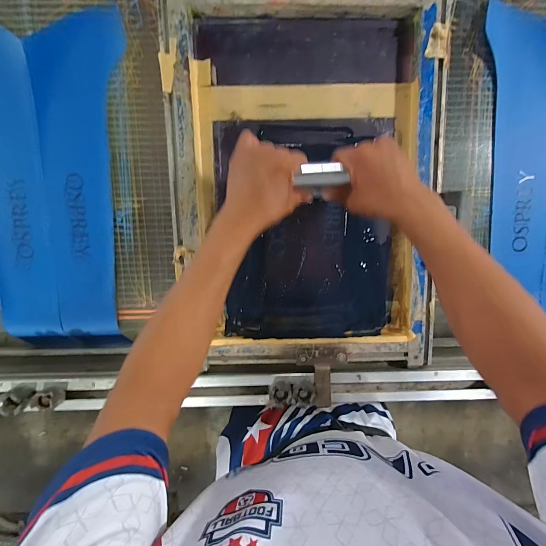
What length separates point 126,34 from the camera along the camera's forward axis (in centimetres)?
44.2

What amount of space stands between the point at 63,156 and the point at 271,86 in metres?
0.317

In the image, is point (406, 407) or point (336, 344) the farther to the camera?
point (406, 407)

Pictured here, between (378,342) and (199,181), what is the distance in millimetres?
363

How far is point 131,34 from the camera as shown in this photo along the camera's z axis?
443 mm

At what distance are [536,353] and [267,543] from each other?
25.2 cm

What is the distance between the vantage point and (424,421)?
121.1cm

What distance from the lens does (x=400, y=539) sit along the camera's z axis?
0.184m

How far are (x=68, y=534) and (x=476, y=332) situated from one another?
34.6cm

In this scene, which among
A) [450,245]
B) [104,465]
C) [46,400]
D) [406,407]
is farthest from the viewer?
[406,407]

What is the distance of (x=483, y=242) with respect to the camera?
0.460 m

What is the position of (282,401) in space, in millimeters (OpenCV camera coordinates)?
(17, 196, 456)

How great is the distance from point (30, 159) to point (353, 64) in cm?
48.3

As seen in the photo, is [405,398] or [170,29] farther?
[405,398]

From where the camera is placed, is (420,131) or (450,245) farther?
(420,131)

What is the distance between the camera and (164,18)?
41.9cm

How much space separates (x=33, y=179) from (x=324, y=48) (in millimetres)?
460

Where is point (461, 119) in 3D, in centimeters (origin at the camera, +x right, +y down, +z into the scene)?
(28.2, -22.8, 44.5)

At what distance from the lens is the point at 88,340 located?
20.96 inches

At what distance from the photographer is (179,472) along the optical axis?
4.194 feet

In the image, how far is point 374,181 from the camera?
13.12 inches

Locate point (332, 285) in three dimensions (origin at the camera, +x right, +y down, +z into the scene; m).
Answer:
(0.097, 0.020, 0.479)

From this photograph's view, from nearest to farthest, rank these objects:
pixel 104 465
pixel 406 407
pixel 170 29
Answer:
pixel 104 465
pixel 170 29
pixel 406 407
